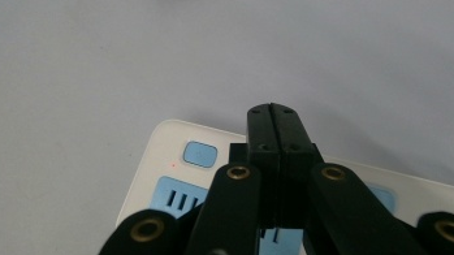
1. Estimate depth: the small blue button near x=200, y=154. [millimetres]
144 mm
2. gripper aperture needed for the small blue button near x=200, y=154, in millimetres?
11 mm
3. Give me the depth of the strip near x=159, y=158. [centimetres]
14.9 cm
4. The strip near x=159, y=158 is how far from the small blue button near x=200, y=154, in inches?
0.9 in
